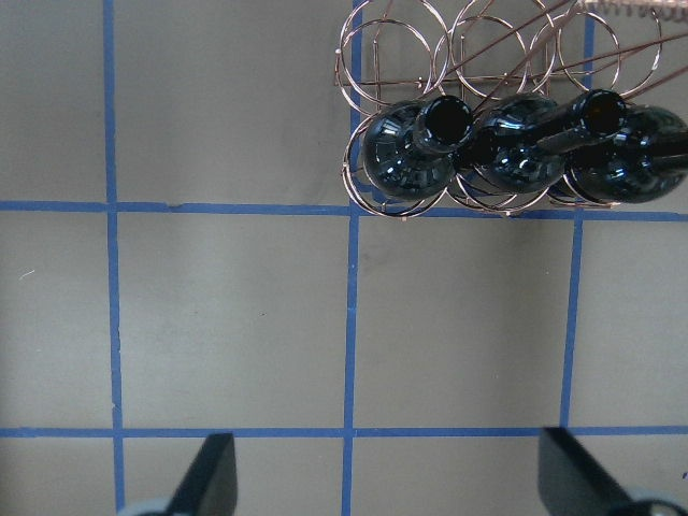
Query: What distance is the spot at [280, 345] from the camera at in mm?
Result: 525
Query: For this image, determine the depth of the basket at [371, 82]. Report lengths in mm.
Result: 498
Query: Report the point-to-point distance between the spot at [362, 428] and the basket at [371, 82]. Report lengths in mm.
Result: 364
